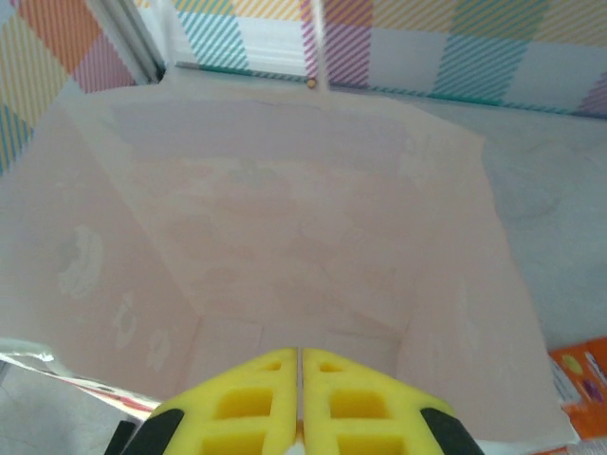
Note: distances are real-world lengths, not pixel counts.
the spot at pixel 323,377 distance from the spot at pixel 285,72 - 52.9cm.
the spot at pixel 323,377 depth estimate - 7.3cm.
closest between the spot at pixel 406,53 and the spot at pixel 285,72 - The spot at pixel 406,53.
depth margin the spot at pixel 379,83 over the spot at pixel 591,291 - 14.8cm.
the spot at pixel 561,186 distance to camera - 41.1cm.
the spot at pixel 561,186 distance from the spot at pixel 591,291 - 12.0cm.
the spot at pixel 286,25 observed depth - 46.8cm.
